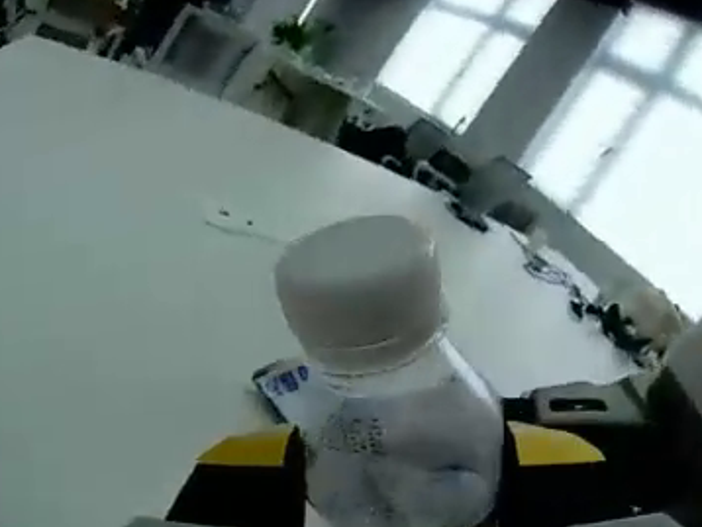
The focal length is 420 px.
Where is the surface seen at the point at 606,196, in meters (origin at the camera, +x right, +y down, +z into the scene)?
(1.612, -0.420, 2.250)

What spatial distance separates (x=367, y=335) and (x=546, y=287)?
1.157 m

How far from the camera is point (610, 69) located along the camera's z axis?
7.496ft

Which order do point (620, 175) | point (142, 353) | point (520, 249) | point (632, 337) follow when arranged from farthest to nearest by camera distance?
point (620, 175) > point (520, 249) > point (632, 337) > point (142, 353)

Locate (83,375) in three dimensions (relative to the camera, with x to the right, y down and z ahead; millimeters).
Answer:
(-173, 71, 220)

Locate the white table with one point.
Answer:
(12,341)

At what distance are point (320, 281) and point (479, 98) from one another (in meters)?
3.677

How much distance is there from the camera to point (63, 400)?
19.7 cm

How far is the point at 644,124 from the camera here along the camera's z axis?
207.5cm

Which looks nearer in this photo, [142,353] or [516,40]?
[142,353]

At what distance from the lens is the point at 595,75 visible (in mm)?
2383

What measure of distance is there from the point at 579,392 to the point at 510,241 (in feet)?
4.244

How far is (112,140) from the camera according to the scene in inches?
19.03

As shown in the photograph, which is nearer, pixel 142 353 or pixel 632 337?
pixel 142 353

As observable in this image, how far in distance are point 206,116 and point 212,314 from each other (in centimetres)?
57.7

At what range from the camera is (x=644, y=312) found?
1304 millimetres

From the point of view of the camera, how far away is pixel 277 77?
15.875 feet

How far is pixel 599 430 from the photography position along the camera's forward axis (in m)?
0.137
